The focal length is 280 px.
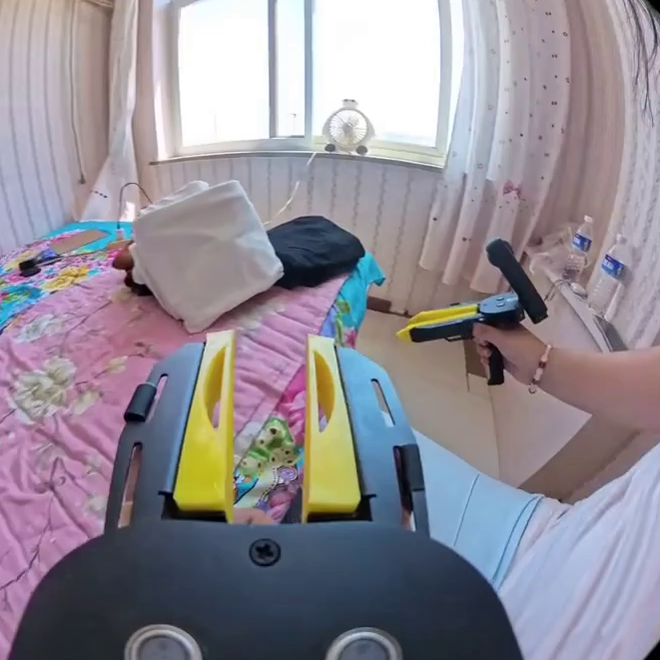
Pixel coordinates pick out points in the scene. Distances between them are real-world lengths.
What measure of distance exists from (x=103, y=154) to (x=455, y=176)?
2.818 m

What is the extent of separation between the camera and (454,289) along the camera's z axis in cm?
189.4

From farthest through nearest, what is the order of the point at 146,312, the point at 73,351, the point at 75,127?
the point at 75,127
the point at 146,312
the point at 73,351

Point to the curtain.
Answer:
(507, 92)

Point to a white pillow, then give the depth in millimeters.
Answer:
(202,250), 648 millimeters

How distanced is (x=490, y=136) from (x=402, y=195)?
0.659 meters

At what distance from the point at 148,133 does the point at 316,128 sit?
4.799 ft

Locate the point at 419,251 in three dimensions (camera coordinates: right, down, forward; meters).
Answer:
(0.616, -0.523, 1.831)

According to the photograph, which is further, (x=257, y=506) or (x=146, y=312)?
(x=146, y=312)

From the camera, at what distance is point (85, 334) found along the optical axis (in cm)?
58.9

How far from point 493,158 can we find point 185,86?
2.409m

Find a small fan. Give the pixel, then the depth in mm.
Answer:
(348, 129), 1540 mm

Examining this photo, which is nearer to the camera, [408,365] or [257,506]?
[257,506]

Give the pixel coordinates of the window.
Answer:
(312, 53)

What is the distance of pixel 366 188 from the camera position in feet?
5.551

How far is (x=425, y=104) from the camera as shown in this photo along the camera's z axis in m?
1.476

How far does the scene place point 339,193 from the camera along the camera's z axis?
175.6cm

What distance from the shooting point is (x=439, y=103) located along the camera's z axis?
1443 millimetres

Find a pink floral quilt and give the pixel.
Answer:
(23, 432)

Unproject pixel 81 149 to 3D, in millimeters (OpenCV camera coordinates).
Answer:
(-2015, -1587, 1450)

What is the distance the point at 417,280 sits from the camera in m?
1.952

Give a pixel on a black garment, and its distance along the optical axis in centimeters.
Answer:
(314,248), 94.1 centimeters

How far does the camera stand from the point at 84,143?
1453 mm
